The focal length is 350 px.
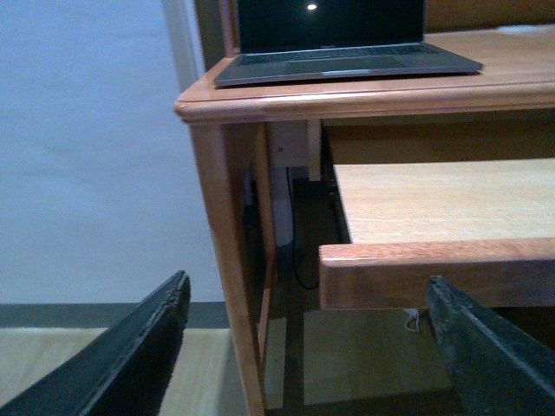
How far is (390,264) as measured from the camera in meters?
0.222

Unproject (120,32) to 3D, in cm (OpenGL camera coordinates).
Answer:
(-27.2, 31.2, -59.4)

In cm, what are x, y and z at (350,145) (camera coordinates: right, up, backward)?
(8.8, 8.1, -41.4)

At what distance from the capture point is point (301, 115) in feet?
1.141

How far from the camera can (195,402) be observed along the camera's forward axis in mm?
804

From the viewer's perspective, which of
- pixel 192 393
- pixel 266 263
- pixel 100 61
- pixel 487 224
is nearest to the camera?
pixel 487 224

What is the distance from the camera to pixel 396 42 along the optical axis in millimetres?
530

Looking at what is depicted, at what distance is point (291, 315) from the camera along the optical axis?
0.977 meters

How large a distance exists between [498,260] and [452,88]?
0.191 metres

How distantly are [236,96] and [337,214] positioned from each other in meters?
0.160

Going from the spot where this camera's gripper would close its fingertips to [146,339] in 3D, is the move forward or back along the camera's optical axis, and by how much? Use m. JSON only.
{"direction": "back", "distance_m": 0.030}

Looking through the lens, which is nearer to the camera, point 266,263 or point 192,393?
point 192,393

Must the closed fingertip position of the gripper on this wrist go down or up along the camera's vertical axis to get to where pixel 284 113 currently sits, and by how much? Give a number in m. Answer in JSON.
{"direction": "up", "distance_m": 0.121}

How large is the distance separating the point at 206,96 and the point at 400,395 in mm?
778

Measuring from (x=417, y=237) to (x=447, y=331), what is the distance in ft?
0.603

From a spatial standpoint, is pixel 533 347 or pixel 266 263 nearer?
pixel 533 347

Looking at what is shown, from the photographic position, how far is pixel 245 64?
46.1 cm

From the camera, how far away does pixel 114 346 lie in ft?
0.224

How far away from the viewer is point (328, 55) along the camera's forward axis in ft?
1.526

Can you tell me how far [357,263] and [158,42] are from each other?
1.864 ft

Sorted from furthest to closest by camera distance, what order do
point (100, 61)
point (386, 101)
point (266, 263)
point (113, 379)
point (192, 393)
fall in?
point (266, 263) > point (192, 393) > point (100, 61) > point (386, 101) > point (113, 379)

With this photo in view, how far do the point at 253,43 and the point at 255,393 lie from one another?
63.9 centimetres

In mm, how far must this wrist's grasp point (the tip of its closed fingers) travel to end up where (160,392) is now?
47

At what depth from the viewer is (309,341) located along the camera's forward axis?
35.77 inches

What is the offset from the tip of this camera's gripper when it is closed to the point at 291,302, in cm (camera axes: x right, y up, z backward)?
(3.4, -24.2, -91.2)

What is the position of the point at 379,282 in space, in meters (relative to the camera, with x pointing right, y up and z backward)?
(0.068, -0.047, -0.229)

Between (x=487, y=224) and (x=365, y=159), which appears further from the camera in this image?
(x=365, y=159)
